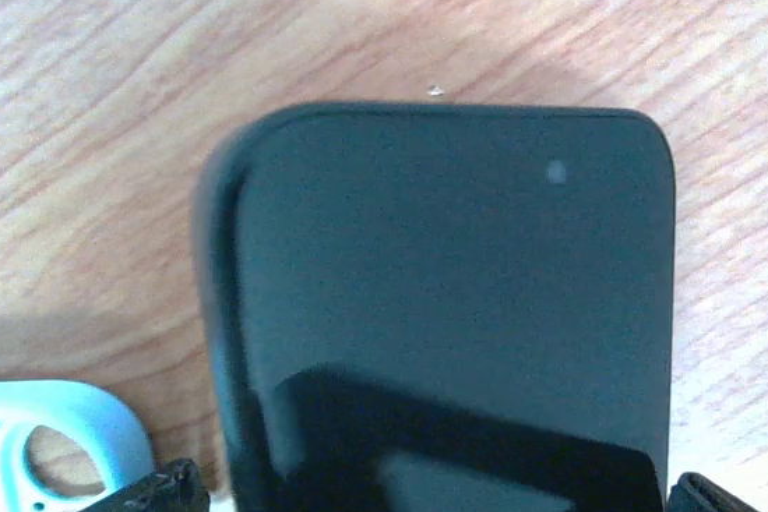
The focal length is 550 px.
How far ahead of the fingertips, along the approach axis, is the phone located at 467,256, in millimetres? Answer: ~10 millimetres
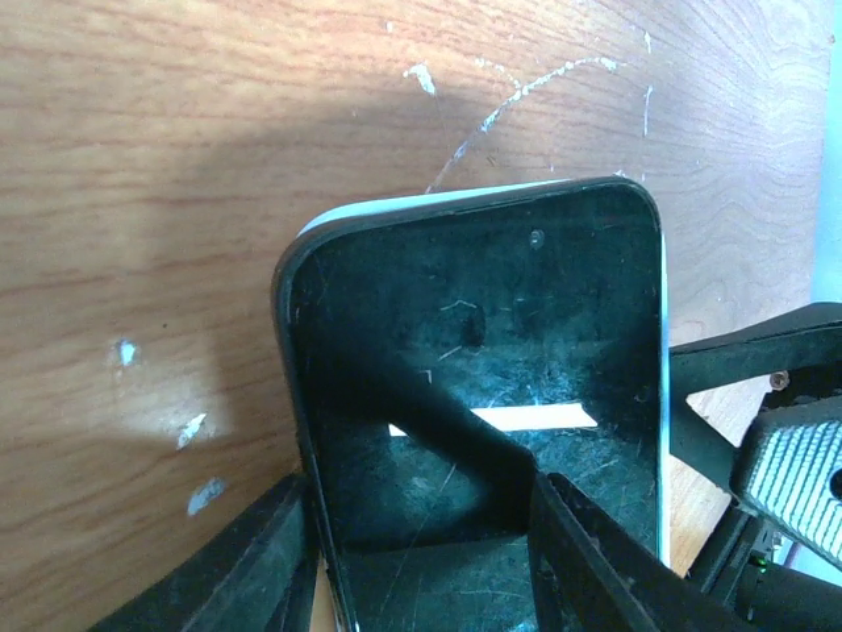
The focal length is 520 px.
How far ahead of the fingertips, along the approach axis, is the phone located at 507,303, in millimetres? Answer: ~12 millimetres
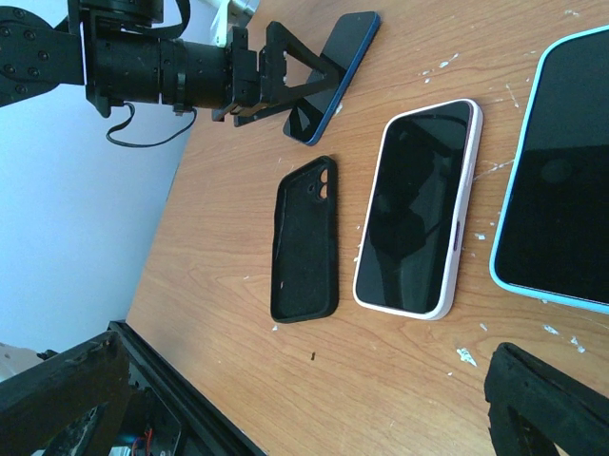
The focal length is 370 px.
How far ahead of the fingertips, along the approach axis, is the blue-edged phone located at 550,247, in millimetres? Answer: ~91 millimetres
